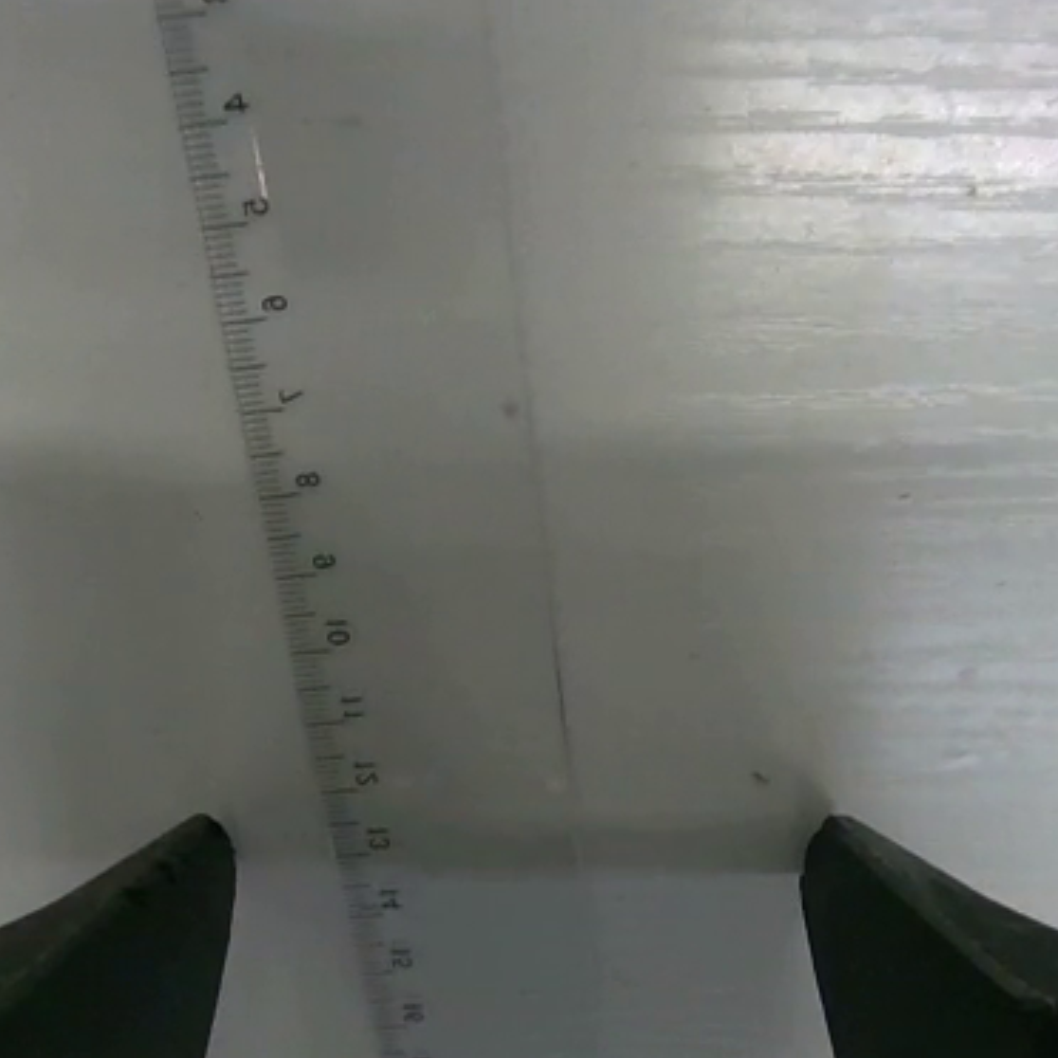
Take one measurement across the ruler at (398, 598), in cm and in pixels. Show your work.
Actual size ~ 3.3 cm
Edge pixels: (283, 617), (550, 574)
Size in the image = sqrt((550 - 283)**2 + (617 - 574)**2) = 270 px
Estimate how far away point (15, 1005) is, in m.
0.085
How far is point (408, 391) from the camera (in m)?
0.125
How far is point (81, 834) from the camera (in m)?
0.151
